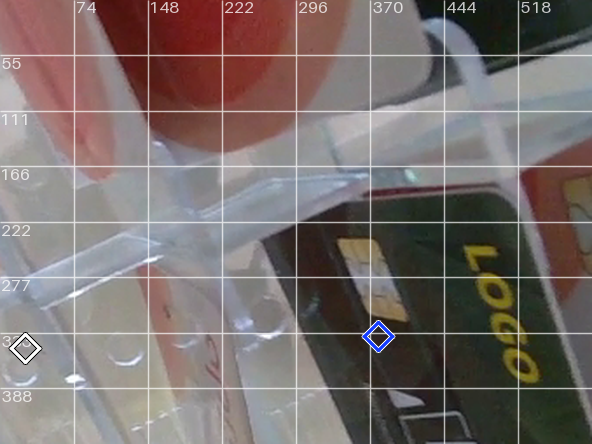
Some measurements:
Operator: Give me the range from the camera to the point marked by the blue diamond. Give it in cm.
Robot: 9.0
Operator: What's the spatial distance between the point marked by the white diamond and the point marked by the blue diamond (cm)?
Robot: 8.6
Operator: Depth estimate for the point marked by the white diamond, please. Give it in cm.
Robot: 14.2
